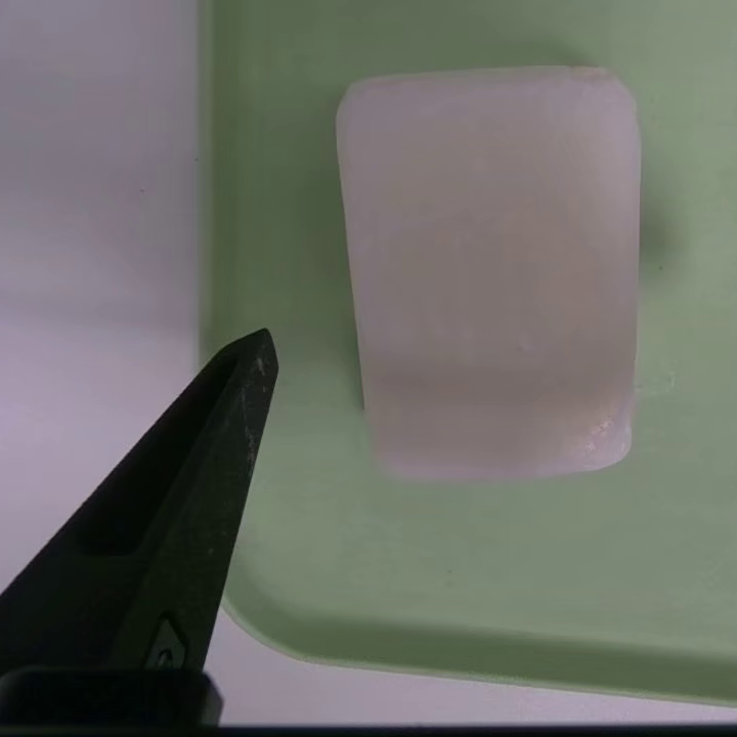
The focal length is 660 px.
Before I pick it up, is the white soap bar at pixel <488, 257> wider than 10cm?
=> No.
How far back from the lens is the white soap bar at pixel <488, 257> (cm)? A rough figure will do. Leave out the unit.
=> 13
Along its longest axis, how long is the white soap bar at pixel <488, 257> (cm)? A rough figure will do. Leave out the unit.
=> 8
